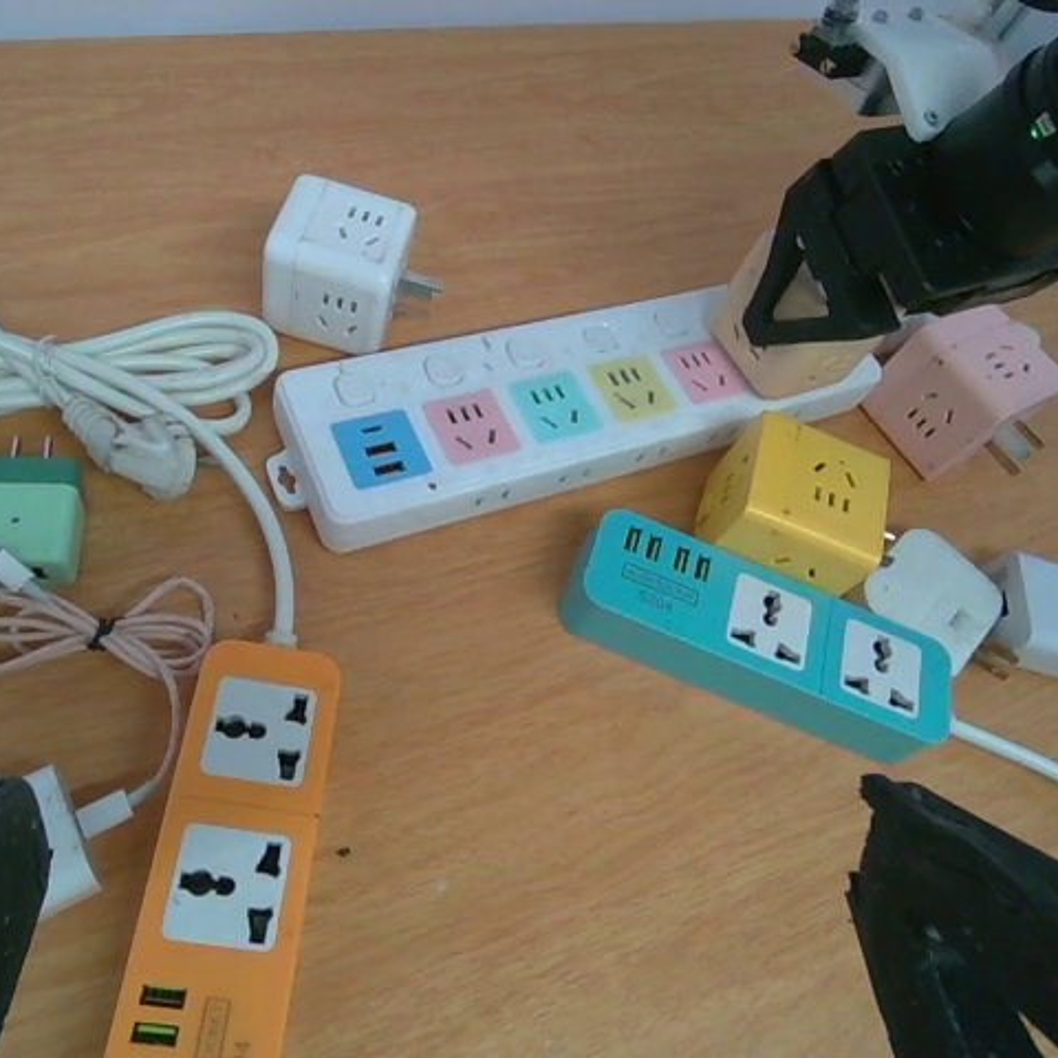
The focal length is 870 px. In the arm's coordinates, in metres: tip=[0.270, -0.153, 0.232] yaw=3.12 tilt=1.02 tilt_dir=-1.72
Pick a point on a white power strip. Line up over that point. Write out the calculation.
White power strip: pixel (413, 439)
Spot straight below the gripper: (305, 976)
Offset right in the picture ≈ 0.023 m
Offset up in the picture ≈ 0.200 m
Picture right, in the arm's axes = (cos(yaw), sin(yaw)) = (cos(3.12), sin(3.12)) = (-1.000, 0.022)
Picture up, in the arm's axes = (-sin(yaw), cos(yaw)) = (-0.022, -1.000)
Move = offset right × picture right + offset up × picture up = 0.023 × (-1.000, 0.022) + 0.200 × (-0.022, -1.000) = (-0.027, -0.199) m
New position = tip + move = (0.270, -0.153) + (-0.027, -0.199) = (0.243, -0.352) m
Distance to move = √((-0.027)² + (-0.199)²) = 0.201 m
Lined up before the move (within 0.02 m)? 0.201 ≥ 0.02, so no
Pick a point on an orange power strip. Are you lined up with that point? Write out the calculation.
Orange power strip: pixel (212, 959)
Spot straight below the gripper: (305, 976)
Offset right in the picture ≈ -0.029 m
Offset up in the picture ≈ 0.001 m
Picture right, in the arm's axes = (cos(yaw), sin(yaw)) = (cos(3.12), sin(3.12)) = (-1.000, 0.022)
Picture up, in the arm's axes = (-sin(yaw), cos(yaw)) = (-0.022, -1.000)
Move = offset right × picture right + offset up × picture up = -0.029 × (-1.000, 0.022) + 0.001 × (-0.022, -1.000) = (0.029, -0.002) m
New position = tip + move = (0.270, -0.153) + (0.029, -0.002) = (0.299, -0.155) m
Distance to move = √(0.029² + (-0.002)²) = 0.029 m
Lined up (within 0.02 m)? 0.029 ≥ 0.02, so no
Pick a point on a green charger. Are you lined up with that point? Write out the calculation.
Green charger: pixel (20, 501)
Spot straight below the gripper: (305, 976)
Offset right in the picture ≈ -0.122 m
Offset up in the picture ≈ 0.151 m
Picture right, in the arm's axes = (cos(yaw), sin(yaw)) = (cos(3.12), sin(3.12)) = (-1.000, 0.022)
Picture up, in the arm's axes = (-sin(yaw), cos(yaw)) = (-0.022, -1.000)
Move = offset right × picture right + offset up × picture up = -0.122 × (-1.000, 0.022) + 0.151 × (-0.022, -1.000) = (0.119, -0.154) m
New position = tip + move = (0.270, -0.153) + (0.119, -0.154) = (0.389, -0.307) m
Distance to move = √(0.119² + (-0.154)²) = 0.195 m
Lined up (within 0.02 m)? 0.195 ≥ 0.02, so no
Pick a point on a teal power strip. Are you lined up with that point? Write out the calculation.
Teal power strip: pixel (657, 596)
Spot straight below the gripper: (305, 976)
Offset right in the picture ≈ 0.125 m
Offset up in the picture ≈ 0.138 m
Picture right, in the arm's axes = (cos(yaw), sin(yaw)) = (cos(3.12), sin(3.12)) = (-1.000, 0.022)
Picture up, in the arm's axes = (-sin(yaw), cos(yaw)) = (-0.022, -1.000)
Move = offset right × picture right + offset up × picture up = 0.125 × (-1.000, 0.022) + 0.138 × (-0.022, -1.000) = (-0.128, -0.135) m
New position = tip + move = (0.270, -0.153) + (-0.128, -0.135) = (0.142, -0.288) m
Distance to move = √((-0.128)² + (-0.135)²) = 0.186 m
Lined up (within 0.02 m)? 0.186 ≥ 0.02, so no
